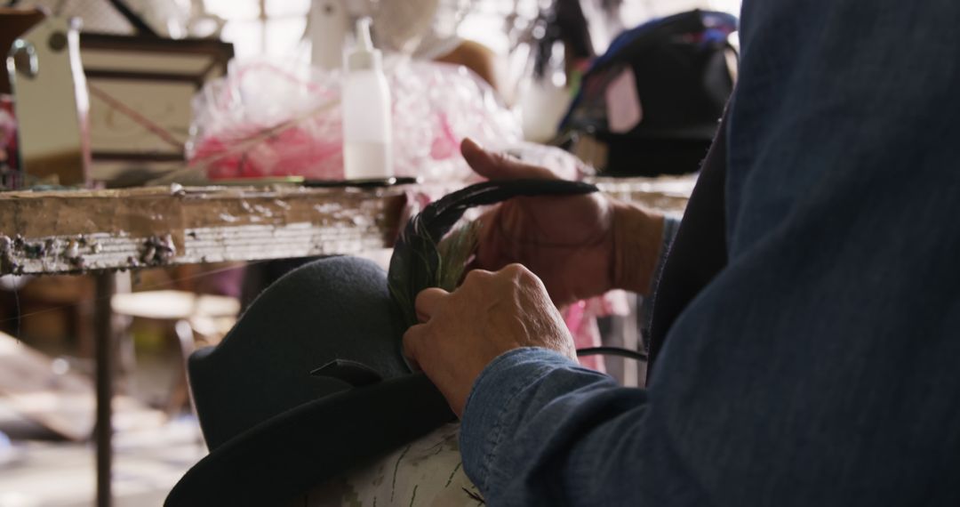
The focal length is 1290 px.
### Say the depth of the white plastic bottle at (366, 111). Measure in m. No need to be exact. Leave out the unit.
1.36

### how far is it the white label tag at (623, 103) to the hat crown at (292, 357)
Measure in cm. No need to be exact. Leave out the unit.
115

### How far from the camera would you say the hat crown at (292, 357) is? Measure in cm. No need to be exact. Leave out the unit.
103

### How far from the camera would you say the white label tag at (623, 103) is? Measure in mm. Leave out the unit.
2072

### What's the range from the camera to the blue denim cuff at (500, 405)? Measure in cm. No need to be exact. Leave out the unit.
89

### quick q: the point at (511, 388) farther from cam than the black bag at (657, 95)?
No.

